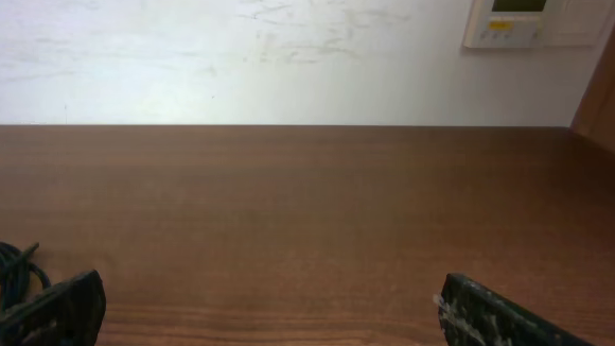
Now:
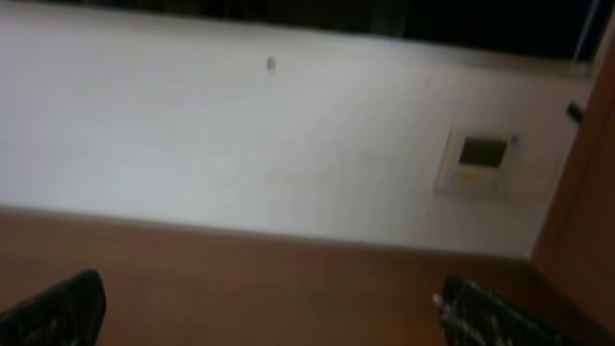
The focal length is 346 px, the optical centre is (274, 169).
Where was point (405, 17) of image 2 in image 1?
out of view
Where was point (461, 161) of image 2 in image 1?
[495, 8]
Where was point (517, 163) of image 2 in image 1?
[566, 3]
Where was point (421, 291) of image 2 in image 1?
[452, 163]
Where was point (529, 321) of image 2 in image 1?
on the gripper
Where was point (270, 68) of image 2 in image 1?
out of view
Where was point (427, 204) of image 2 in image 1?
[453, 70]
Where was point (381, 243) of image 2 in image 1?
[400, 125]
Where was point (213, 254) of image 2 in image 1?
[210, 150]
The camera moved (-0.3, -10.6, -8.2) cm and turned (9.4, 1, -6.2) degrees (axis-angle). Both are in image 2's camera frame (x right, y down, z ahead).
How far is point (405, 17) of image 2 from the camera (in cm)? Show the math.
Same point in image 1: out of view, so can't triangulate
Estimated depth ≈ 61.3 cm
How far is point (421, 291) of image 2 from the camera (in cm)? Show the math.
Same point in image 1: (452, 163)
Lens distortion: small
Corrected for the turn = (452, 163) rotated by (-9.4, -1, 6.2) degrees = (444, 239)
Disparity in y = 239 - 291 = -52 px
Pixels from centre = 239 - 169 = 70 px
Depth = (focal length · move down - pixels from centre · move ahead) / disparity = (346 · (-10.6) - 70 · (-8.2)) / (-52) = (-3667.6 - (-574)) / (-52) = -3093.6 / (-52) = 59.5 cm
